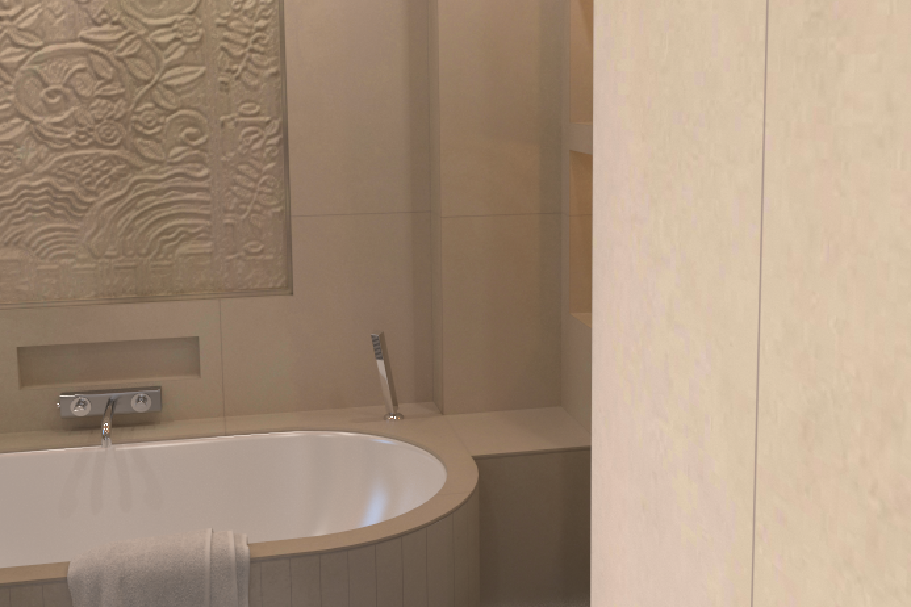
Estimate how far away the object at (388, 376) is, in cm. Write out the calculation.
Endpoints: (374, 333), (395, 420)
Actual size ≈ 26.4 cm
Size in the image = sqrt((395 - 374)^2 + (420 - 333)^2) = 89 px
Focal length ≈ 1170 px
Distance = focal length * actual size / size in the image = 1170 * 26.4 / 89 = 347.1 cm
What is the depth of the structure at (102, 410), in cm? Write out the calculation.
Endpoints: (57, 408), (161, 400)
Actual size ≈ 29.7 cm
Size in the image = sqrt((161 - 57)^2 + (408 - 400)^2) = 104 px
Distance = focal length * actual size / size in the image = 1170 * 29.7 / 104 = 334.1 cm
